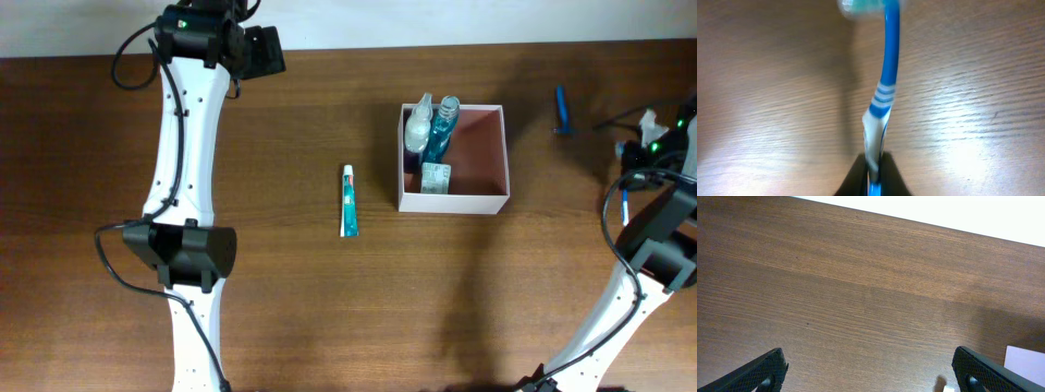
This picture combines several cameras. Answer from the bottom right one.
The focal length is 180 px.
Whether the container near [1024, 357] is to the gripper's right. yes
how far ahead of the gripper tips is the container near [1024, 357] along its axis I'd say 15.2 cm.
